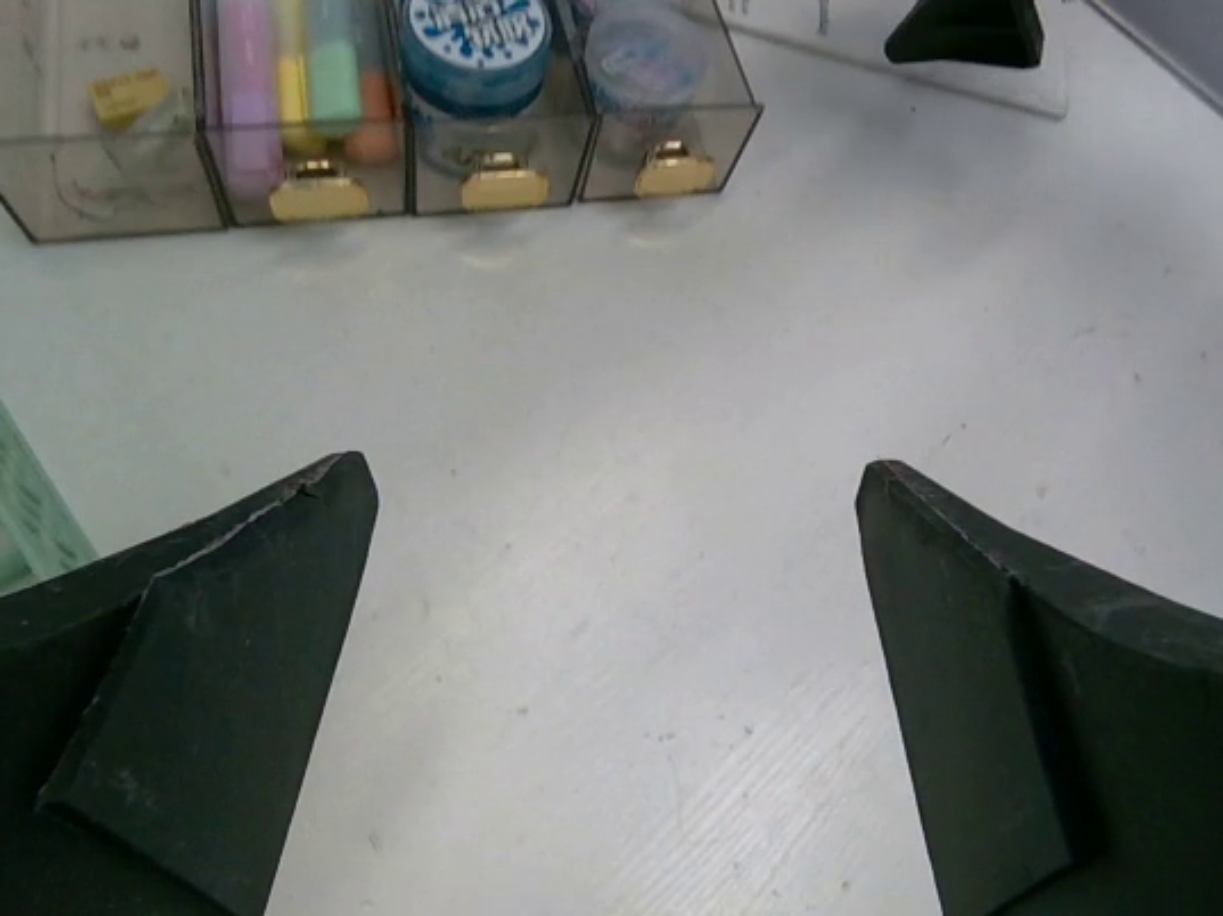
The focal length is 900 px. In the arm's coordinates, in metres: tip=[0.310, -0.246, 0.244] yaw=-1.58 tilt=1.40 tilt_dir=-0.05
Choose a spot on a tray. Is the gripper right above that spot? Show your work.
Tray: at (69, 51)
Where the gripper would land: (500, 698)
Offset right in the image ≈ -0.227 m
Offset up in the image ≈ 0.277 m
Image right, in the arm's axes = (cos(yaw), sin(yaw)) = (cos(-1.58), sin(-1.58)) = (-0.009, -1.000)
Image up, in the arm's axes = (-sin(yaw), cos(yaw)) = (1.000, -0.009)
Move = offset right · image right + offset up · image up = -0.227 · (-0.009, -1.000) + 0.277 · (1.000, -0.009) = (0.279, 0.225) m
New position = tip + move = (0.310, -0.246) + (0.279, 0.225) = (0.589, -0.021) m
Distance to move = √(0.279² + 0.225²) = 0.358 m
Lined up (within 0.02 m)? 0.358 ≥ 0.02, so no
